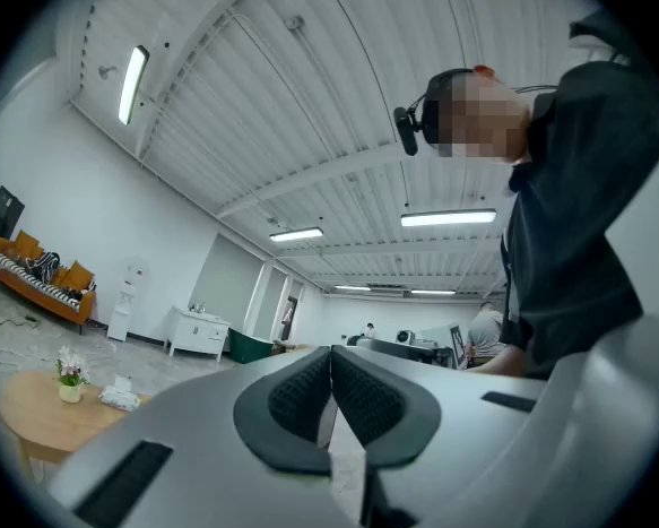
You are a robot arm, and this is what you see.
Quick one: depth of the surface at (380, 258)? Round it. Approximately 154 inches.
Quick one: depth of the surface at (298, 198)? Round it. Approximately 101 inches.
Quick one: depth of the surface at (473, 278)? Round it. Approximately 145 inches.
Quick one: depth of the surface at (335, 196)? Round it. Approximately 94 inches.
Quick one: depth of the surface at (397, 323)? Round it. Approximately 191 inches.
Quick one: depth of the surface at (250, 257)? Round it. Approximately 166 inches.
